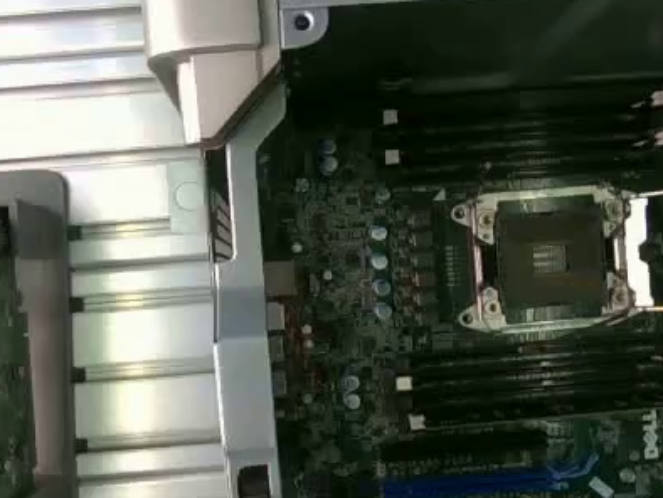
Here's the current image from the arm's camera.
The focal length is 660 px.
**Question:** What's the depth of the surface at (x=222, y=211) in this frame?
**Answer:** 8.5 in

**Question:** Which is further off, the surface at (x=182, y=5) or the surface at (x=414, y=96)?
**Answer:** the surface at (x=414, y=96)

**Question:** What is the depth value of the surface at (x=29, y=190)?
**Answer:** 14.1 in

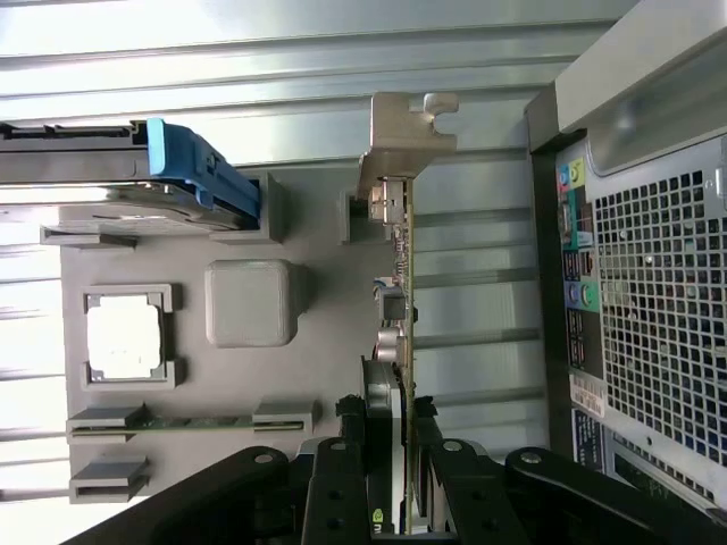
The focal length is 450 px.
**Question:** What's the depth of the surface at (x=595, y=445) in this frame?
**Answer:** 10.9 in

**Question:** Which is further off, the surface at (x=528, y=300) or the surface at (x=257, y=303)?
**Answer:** the surface at (x=528, y=300)

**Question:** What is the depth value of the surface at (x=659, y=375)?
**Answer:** 7.7 in

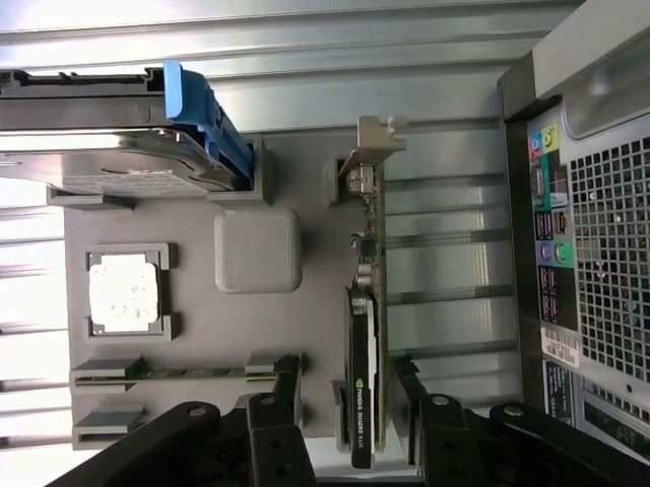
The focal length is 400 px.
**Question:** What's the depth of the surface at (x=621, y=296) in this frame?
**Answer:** 7.6 in

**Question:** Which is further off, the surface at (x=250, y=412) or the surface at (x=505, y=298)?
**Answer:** the surface at (x=505, y=298)

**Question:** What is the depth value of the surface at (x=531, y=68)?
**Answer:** 8.9 in

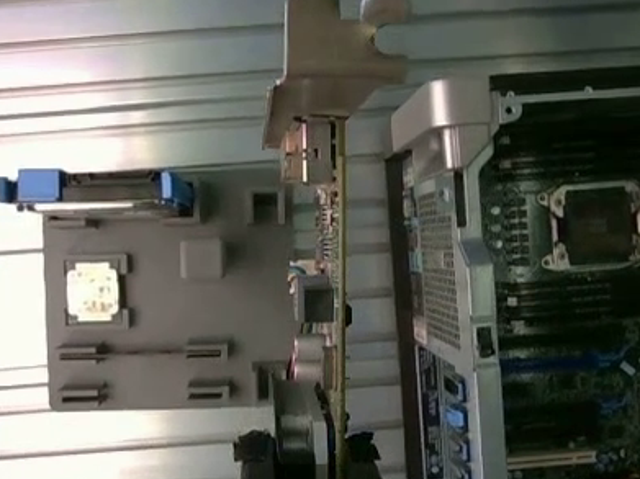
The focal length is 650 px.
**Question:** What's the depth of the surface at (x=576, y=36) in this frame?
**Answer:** 23.4 in

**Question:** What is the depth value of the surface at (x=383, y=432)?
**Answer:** 22.5 in

